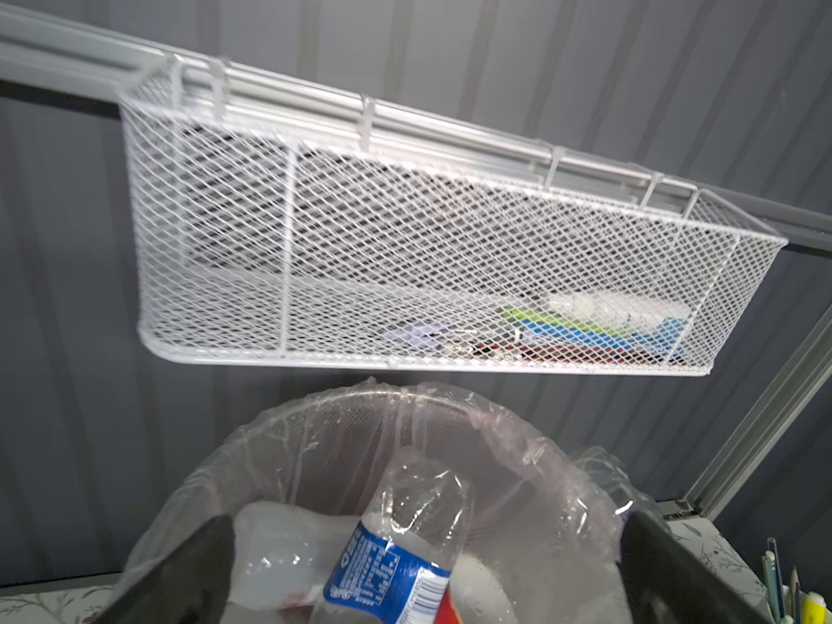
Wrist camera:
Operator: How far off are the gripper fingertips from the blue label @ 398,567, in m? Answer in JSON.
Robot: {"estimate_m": 0.132}
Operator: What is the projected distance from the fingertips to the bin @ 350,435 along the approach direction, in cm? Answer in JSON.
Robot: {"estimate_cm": 17.1}
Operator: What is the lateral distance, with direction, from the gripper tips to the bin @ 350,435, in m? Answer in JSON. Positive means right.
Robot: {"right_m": -0.055}
